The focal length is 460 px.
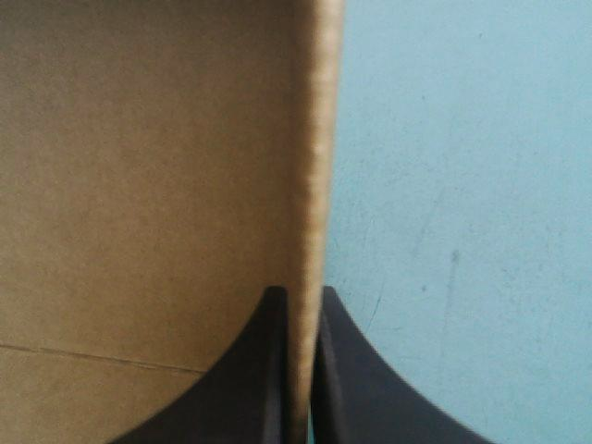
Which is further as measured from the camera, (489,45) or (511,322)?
(489,45)

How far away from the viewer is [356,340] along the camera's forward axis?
0.302 feet

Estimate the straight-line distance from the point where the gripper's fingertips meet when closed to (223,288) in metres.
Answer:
0.07

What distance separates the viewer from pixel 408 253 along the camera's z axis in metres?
0.37

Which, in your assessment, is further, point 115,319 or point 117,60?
point 115,319

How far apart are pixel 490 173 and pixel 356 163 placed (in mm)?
115

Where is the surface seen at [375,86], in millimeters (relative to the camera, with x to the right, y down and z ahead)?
(73, -104, 416)

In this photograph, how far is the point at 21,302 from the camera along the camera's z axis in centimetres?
19.5

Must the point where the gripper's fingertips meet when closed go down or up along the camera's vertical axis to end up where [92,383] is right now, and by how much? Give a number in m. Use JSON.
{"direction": "down", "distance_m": 0.048}

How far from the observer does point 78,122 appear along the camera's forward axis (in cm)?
17.0

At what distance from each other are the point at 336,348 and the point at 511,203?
34.7cm

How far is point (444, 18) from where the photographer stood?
0.44 m

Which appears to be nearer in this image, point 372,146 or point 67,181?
point 67,181

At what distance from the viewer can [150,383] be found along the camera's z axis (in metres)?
0.20

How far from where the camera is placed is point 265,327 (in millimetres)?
95

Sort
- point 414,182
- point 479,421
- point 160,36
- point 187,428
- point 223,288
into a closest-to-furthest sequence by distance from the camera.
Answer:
point 187,428
point 160,36
point 223,288
point 479,421
point 414,182

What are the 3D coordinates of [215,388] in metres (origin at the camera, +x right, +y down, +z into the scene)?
(-0.013, 0.030, 0.074)

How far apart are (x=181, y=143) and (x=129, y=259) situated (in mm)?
54

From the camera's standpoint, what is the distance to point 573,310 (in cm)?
36.4

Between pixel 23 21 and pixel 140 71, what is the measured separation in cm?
4.7

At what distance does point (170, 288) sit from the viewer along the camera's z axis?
18.5 centimetres

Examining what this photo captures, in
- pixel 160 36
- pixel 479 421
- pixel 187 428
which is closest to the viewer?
pixel 187 428

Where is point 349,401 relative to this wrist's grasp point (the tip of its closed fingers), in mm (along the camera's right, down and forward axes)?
(7, -1, -52)

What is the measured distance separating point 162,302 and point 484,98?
346mm

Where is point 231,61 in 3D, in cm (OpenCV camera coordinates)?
(-2.2, -4.8, 15.7)

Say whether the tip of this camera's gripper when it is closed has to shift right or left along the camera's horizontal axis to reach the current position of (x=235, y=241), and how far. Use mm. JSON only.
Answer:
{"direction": "left", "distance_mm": 24}

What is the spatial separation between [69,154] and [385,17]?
350mm
